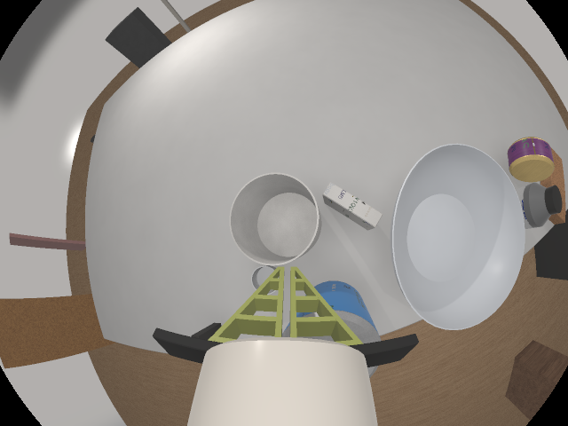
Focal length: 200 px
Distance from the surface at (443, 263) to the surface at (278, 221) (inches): 8.2 inches
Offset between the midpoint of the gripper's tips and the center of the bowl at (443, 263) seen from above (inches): 6.7 inches
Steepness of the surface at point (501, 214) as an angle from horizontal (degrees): 61 deg
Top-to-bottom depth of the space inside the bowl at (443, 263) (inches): 2.4 inches
